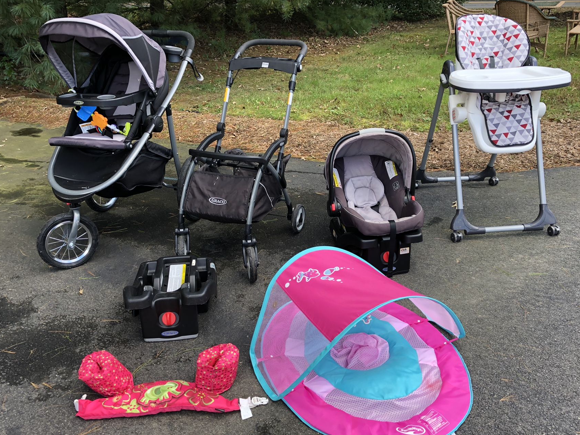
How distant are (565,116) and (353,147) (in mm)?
4012

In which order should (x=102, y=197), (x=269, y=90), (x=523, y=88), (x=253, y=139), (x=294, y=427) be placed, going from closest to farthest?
(x=294, y=427) → (x=523, y=88) → (x=102, y=197) → (x=253, y=139) → (x=269, y=90)

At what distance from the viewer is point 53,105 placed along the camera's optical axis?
747cm

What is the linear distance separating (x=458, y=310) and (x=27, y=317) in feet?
8.35

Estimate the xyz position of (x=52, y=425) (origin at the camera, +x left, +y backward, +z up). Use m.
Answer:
(1.05, -2.25, -0.92)

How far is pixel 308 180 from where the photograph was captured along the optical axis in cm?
505

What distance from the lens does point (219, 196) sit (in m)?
3.29

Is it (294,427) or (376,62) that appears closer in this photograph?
(294,427)

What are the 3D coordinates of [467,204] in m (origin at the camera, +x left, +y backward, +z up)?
(-1.56, -4.47, 0.11)

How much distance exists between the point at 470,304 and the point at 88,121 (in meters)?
2.98

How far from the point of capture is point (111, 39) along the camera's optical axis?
3462 millimetres

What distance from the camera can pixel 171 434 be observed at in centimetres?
221

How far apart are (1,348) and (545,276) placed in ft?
10.9

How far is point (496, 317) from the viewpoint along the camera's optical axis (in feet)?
9.74

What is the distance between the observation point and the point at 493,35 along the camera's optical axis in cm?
428

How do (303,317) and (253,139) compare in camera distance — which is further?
(253,139)

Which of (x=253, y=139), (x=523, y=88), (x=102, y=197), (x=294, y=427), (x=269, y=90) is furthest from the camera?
(x=269, y=90)

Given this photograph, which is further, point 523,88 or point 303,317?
point 523,88

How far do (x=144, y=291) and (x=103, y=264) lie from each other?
101 cm

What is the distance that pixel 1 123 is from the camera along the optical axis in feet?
22.3

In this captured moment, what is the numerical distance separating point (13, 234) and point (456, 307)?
10.8 ft

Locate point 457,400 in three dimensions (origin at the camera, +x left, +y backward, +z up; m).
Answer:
(-0.77, -2.34, -0.84)

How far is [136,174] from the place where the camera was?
11.6 ft
